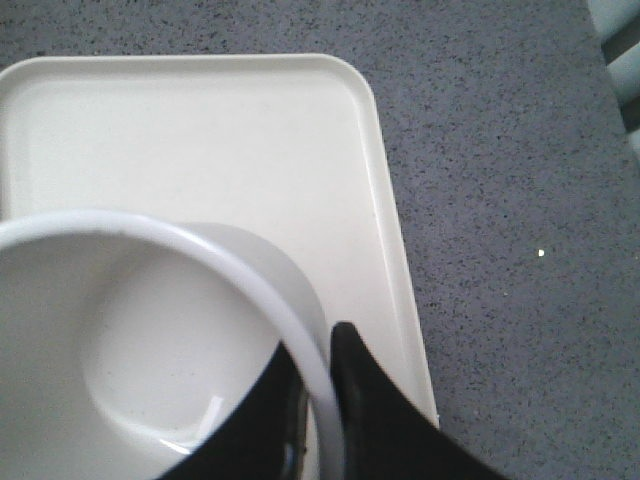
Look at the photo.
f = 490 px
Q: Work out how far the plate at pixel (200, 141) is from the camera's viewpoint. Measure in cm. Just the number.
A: 29.1
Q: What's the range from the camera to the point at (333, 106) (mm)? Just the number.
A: 316
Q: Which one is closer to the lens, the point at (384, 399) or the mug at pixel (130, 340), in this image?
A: point at (384, 399)
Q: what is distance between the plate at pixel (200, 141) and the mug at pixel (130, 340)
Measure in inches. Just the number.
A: 6.3
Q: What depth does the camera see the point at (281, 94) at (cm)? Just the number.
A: 30.9
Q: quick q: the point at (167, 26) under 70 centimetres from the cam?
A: Yep.
